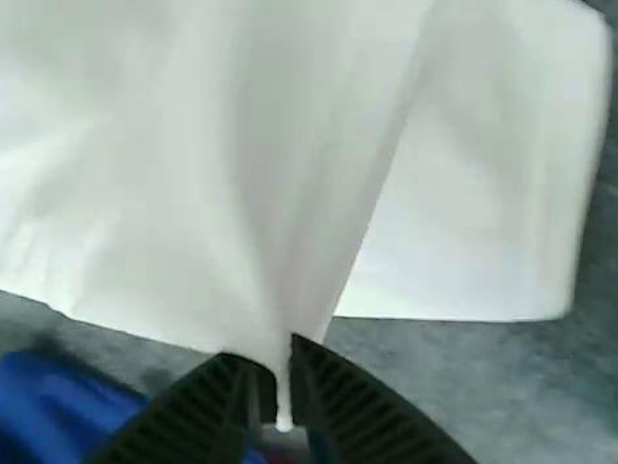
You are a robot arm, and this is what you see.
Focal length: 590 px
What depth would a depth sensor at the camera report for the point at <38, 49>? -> 18.7 cm.
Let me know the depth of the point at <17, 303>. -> 22.9 cm.
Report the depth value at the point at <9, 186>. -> 19.8 cm.
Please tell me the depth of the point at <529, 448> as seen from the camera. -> 23.6 cm.
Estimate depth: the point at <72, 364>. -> 23.6 cm.
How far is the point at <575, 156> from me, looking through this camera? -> 19.8 cm.
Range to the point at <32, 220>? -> 20.1 cm.
